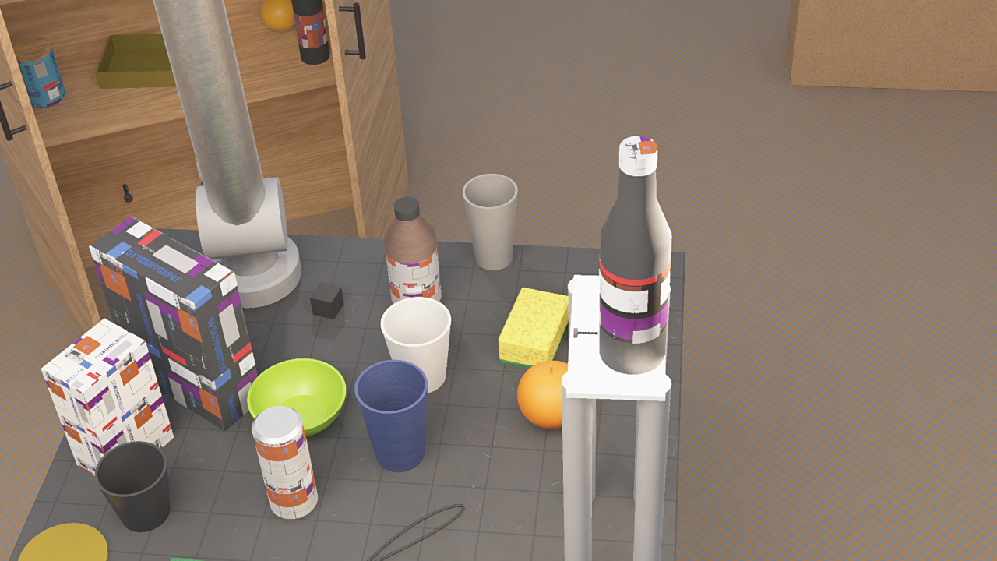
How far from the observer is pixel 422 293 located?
1.754m

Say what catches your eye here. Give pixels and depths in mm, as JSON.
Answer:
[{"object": "bottle", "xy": [634, 266], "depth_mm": 1183}, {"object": "cup", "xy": [491, 219], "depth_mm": 1778}]

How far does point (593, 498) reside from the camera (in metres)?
1.564

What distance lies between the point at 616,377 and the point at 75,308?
1.724 m

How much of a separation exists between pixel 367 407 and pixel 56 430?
1314mm

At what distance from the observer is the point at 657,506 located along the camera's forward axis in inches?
53.73

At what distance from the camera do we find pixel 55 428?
104.34 inches

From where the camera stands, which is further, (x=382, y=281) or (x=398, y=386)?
(x=382, y=281)

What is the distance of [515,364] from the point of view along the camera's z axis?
1.718 metres

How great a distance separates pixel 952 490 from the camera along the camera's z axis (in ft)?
8.071

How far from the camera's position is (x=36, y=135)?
231.7 cm

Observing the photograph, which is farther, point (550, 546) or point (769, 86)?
point (769, 86)

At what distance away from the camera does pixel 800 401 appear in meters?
2.624

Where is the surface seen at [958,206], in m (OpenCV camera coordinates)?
(0.967, -0.156, 3.006)

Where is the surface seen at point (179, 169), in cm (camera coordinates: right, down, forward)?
(-71.0, -24.7, 318.3)

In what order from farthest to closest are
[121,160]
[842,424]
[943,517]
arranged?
[121,160]
[842,424]
[943,517]

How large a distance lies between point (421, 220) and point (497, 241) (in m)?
0.134

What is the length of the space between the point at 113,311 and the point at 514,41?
202.5 cm
